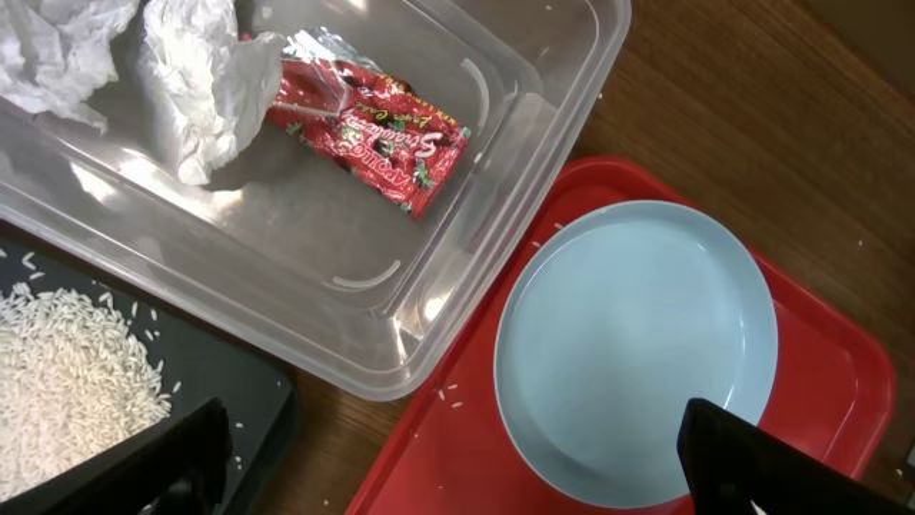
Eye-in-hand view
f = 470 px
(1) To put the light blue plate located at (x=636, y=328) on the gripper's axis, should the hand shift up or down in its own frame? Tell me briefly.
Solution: You'd move down.
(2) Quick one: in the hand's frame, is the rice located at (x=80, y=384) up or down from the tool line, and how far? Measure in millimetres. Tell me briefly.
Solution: You'd move 91 mm down.
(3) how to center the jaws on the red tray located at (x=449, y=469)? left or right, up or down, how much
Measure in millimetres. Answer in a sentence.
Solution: In the plane normal to the approach direction, the tool must move to align with the red tray located at (x=449, y=469) by 5 mm left and 163 mm down.
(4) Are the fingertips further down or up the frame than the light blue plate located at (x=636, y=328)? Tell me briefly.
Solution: The fingertips are further down in the frame.
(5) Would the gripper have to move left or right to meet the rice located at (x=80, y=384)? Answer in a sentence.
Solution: In this image, the rice located at (x=80, y=384) sits on the gripper's left.
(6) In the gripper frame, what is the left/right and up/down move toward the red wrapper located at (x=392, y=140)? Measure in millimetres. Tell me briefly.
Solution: It's 33 mm left and 22 mm up.
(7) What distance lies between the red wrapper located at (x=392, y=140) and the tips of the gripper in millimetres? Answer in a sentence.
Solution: The distance from the fingertips to the red wrapper located at (x=392, y=140) is 173 mm.
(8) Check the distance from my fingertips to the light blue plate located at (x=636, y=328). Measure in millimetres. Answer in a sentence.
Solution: From the end effector fingertips to the light blue plate located at (x=636, y=328) it is 229 mm.
